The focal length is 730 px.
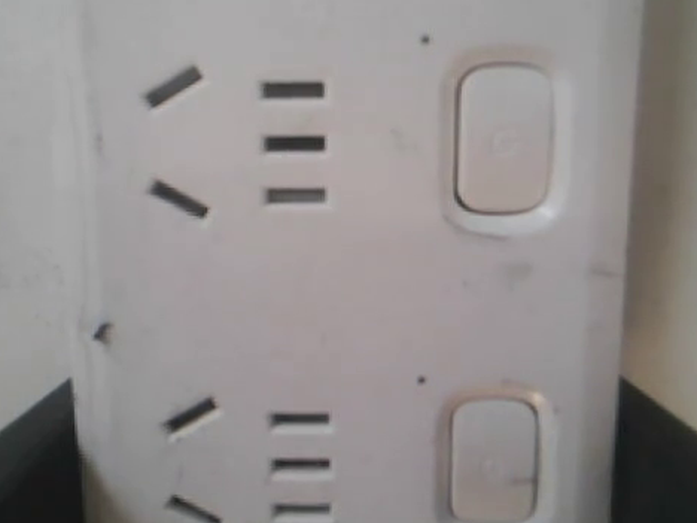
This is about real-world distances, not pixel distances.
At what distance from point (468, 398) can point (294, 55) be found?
4.4 centimetres

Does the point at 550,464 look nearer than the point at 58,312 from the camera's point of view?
Yes

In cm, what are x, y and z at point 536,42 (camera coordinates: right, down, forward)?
(2.0, -2.4, 7.9)

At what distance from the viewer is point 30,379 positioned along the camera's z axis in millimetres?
123

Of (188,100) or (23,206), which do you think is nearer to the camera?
(188,100)

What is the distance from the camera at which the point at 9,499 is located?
0.261 ft

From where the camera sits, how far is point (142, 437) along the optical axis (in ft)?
0.29

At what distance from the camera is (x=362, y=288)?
8.4cm

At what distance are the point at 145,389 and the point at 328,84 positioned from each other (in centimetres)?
4.2

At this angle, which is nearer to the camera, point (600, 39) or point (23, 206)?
point (600, 39)

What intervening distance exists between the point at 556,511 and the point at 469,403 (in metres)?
0.02

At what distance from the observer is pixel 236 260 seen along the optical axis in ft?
0.28

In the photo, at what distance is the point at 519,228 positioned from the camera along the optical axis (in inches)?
3.28

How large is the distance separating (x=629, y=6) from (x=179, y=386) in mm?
66

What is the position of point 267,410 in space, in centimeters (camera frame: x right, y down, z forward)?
(-1.0, 1.8, 8.8)

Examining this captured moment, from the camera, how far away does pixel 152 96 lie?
80mm

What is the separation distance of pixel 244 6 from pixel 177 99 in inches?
0.49

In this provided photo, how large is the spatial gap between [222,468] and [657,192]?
0.246 ft

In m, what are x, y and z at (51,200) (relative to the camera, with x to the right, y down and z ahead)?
(-0.047, -0.010, 0.116)

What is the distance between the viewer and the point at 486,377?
87mm

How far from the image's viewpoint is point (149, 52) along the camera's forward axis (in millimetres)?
79
